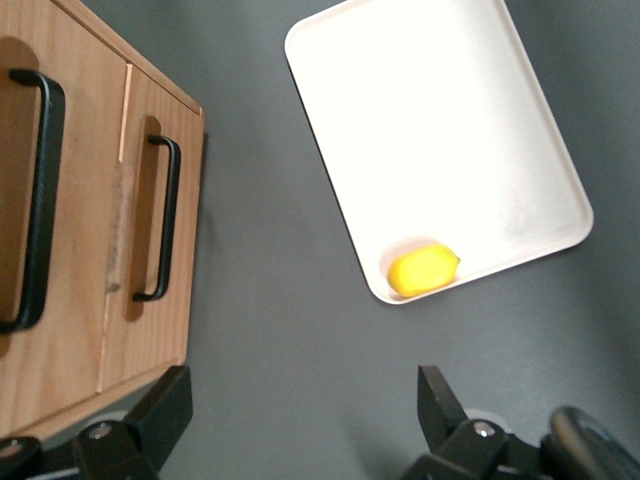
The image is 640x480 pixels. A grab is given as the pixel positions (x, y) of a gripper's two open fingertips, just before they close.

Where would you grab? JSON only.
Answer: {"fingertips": [[411, 241], [433, 298]]}

